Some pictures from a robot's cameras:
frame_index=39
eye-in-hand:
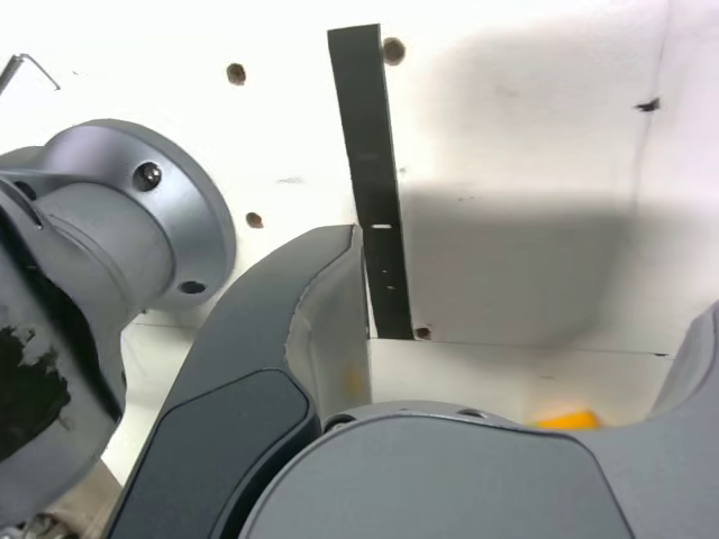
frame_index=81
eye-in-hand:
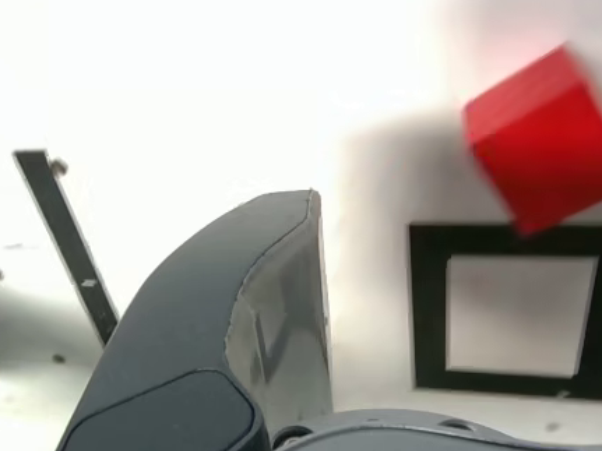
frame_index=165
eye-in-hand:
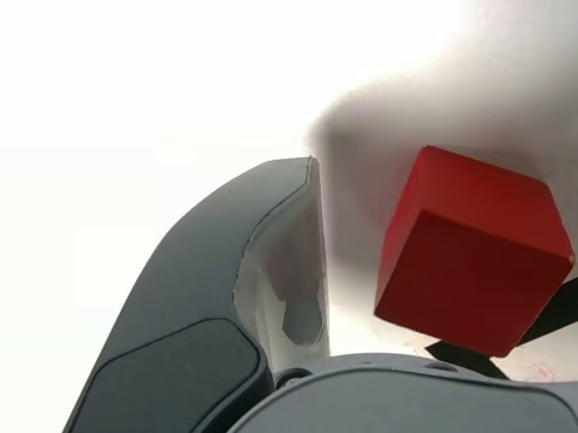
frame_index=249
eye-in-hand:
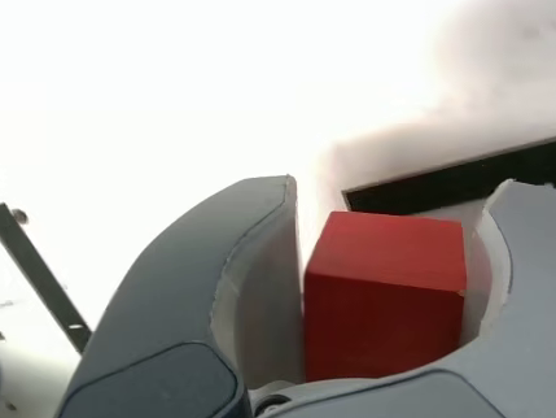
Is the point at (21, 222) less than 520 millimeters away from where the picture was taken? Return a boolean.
true

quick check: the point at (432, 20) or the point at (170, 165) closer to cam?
the point at (432, 20)

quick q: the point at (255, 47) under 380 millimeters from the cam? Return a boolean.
true

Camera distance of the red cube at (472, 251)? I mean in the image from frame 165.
about 121 millimeters

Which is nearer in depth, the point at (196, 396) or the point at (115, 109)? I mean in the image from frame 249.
the point at (196, 396)

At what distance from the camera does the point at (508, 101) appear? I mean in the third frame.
about 136 millimeters

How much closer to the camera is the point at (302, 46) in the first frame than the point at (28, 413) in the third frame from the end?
237 millimeters

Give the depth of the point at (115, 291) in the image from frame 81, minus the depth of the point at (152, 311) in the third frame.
228 millimeters

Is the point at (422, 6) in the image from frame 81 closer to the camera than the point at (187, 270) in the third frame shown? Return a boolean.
false

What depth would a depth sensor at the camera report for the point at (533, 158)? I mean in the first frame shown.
about 169 millimeters

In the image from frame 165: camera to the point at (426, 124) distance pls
about 147 millimeters

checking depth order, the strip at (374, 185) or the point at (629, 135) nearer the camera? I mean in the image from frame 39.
the point at (629, 135)

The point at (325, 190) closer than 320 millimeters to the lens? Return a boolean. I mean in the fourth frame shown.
true

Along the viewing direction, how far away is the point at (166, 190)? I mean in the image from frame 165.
about 187 millimeters

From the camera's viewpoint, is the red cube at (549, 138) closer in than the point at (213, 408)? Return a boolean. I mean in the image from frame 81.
false

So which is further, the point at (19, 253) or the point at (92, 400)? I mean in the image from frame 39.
the point at (92, 400)

